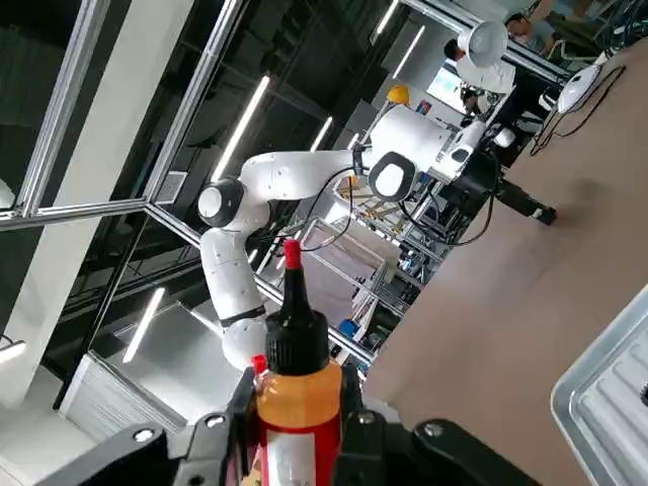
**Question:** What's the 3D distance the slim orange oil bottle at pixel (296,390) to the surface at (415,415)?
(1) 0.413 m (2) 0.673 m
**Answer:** (2)

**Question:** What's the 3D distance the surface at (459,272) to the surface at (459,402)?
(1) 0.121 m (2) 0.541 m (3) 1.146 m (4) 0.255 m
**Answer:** (2)

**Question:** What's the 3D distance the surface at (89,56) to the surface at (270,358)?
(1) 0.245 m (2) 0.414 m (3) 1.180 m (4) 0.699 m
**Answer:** (3)

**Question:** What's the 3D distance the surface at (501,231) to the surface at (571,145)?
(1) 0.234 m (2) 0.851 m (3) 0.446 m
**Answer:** (1)

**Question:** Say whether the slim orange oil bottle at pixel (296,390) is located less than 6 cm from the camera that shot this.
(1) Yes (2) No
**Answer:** (2)

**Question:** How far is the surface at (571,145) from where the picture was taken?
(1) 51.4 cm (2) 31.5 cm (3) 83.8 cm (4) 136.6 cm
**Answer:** (3)

